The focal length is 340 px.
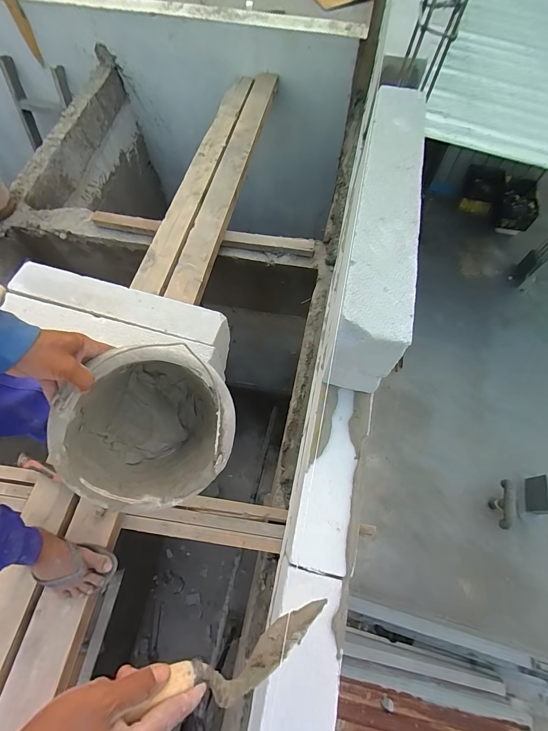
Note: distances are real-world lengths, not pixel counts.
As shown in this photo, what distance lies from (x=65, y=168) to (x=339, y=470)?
182.6cm

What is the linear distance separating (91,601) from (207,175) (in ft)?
4.788

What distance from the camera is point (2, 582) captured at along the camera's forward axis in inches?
31.00

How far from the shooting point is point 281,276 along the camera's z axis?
1.346 m

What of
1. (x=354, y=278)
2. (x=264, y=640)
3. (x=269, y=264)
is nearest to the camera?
(x=264, y=640)

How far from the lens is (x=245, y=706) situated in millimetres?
760

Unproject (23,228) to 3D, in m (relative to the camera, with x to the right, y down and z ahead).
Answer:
(-1.020, -0.559, 1.371)

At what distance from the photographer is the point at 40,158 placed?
1461 millimetres

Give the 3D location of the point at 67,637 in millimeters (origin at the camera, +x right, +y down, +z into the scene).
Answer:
(-444, 586, 722)

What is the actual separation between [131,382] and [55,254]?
1185 millimetres

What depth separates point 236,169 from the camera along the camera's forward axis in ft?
4.470

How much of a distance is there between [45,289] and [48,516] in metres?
0.584

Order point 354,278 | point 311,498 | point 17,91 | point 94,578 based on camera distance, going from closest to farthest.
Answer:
point 354,278 → point 311,498 → point 94,578 → point 17,91

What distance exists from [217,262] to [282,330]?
1.702ft

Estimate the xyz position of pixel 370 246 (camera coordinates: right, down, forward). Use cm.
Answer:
(14.7, -18.2, 51.1)

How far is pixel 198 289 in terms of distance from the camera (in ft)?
3.788

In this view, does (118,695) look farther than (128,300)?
No

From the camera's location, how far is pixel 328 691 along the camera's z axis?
45.3cm

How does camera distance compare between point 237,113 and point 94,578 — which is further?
point 237,113

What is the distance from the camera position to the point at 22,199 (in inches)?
55.15

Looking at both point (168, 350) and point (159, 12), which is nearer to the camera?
point (168, 350)

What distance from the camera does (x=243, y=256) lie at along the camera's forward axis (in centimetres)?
129.6

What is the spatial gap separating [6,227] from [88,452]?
1.349 metres
